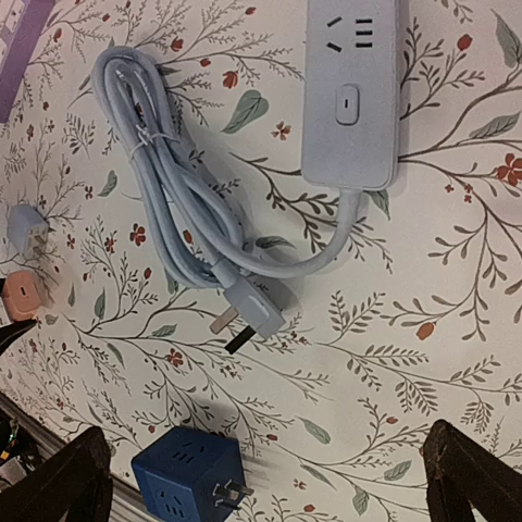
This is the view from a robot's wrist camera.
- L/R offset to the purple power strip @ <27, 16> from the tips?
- left by 24.0 cm
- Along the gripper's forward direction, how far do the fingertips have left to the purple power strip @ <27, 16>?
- about 28.8 cm
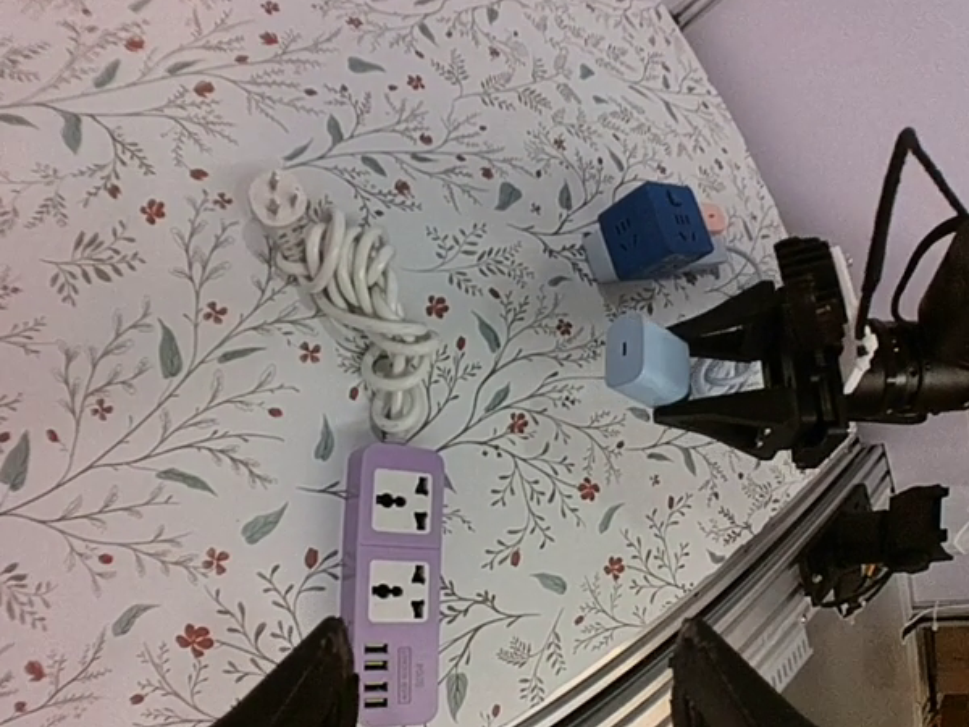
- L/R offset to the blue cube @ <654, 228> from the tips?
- right by 10.2 cm
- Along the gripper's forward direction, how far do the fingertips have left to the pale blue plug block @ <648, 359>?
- about 18.8 cm
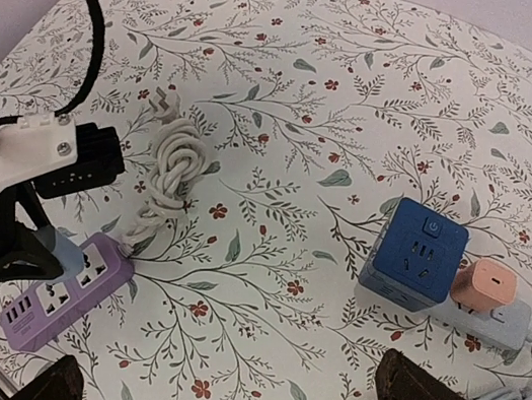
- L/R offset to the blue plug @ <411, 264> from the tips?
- right by 12.3 cm
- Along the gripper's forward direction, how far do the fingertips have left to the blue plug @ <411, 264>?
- about 10.4 cm
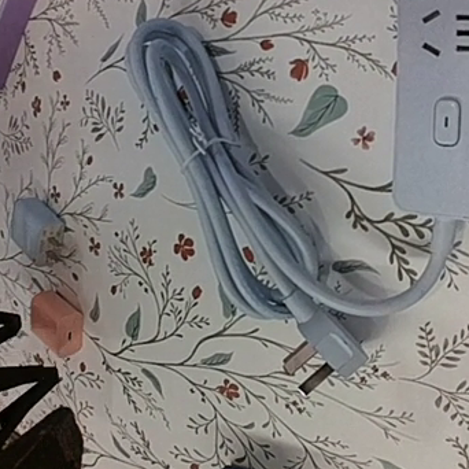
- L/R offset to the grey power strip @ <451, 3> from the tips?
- right by 6.9 cm
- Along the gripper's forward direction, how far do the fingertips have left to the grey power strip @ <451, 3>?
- about 12.0 cm
